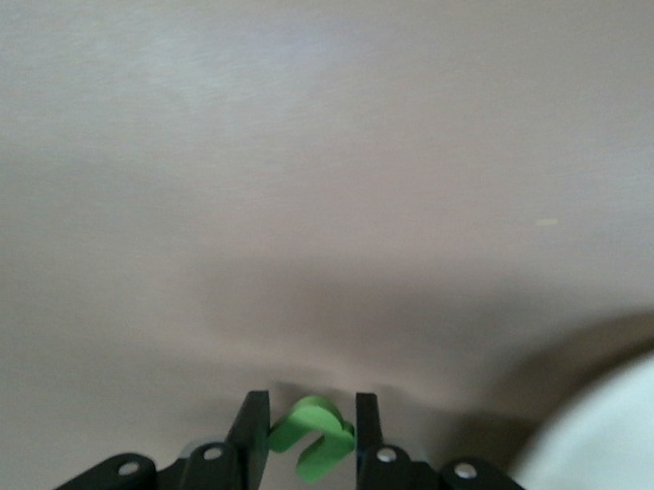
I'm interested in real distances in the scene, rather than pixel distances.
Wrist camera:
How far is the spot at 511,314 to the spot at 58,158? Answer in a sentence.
The spot at 58,158 lies at a distance from the spot at 511,314 of about 17.7 centimeters.
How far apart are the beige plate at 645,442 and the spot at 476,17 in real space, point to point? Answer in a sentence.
The beige plate at 645,442 and the spot at 476,17 are 17.0 centimeters apart.
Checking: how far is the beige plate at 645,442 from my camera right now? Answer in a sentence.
In this image, the depth of the beige plate at 645,442 is roughly 16.8 centimeters.
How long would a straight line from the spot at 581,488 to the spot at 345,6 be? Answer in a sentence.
From the spot at 581,488 to the spot at 345,6 it is 20.0 centimeters.
